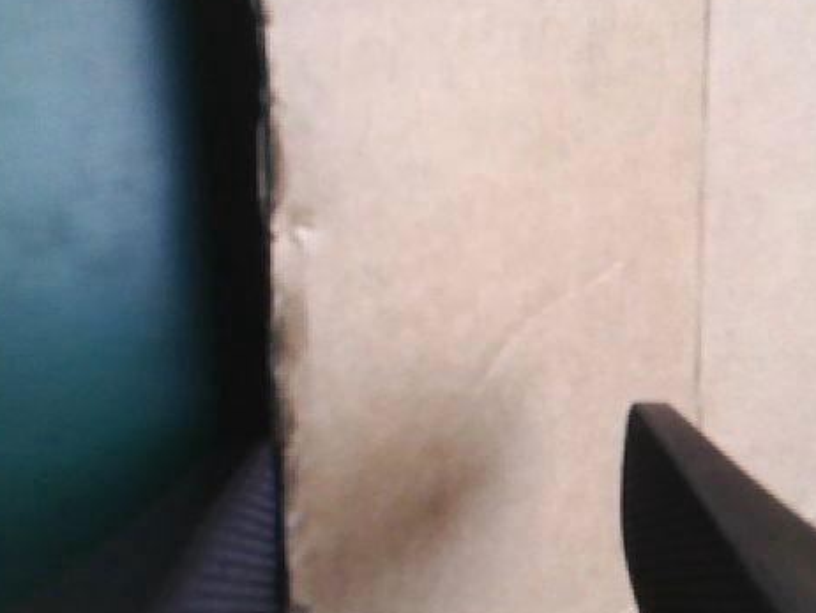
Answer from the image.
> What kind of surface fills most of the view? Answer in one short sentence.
It is a plain tan surface that looks like cardboard.
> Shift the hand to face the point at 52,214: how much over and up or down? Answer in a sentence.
The alignment correction needed for the point at 52,214 in the gripper frame is 4.4 cm to the left and 4.2 cm up.
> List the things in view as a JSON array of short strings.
["tan cardboard-like surface", "teal-green area", "dark ridged gripper fingers"]
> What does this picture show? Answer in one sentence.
It is a blurry close-up of a plain tan, cardboard-like surface with a rough edge, beside a dark gap and a teal-green area, with dark ridged gripper fingers at the bottom.
